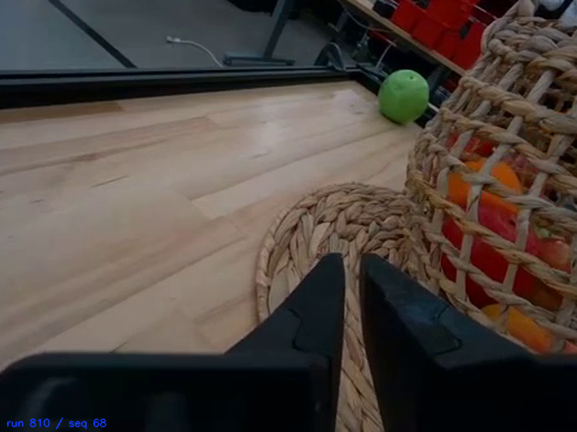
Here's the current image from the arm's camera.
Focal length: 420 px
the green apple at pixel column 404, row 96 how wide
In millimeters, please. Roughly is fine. About 80 mm.
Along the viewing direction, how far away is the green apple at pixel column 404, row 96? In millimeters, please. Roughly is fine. Around 661 mm.
